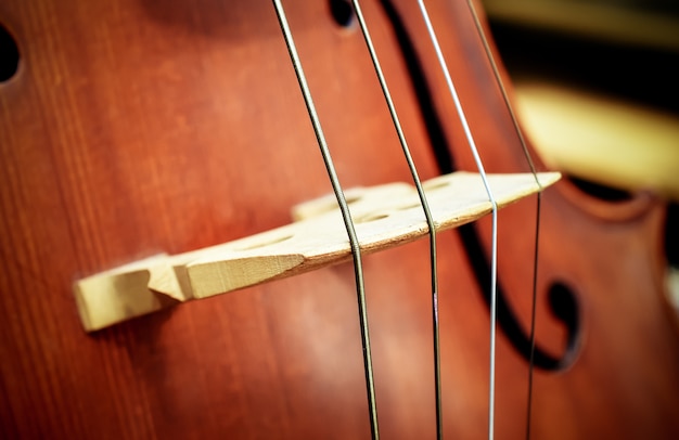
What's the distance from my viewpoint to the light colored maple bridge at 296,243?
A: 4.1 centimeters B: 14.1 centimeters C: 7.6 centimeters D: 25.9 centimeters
B: 14.1 centimeters
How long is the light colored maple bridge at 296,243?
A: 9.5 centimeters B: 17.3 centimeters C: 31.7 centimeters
A: 9.5 centimeters
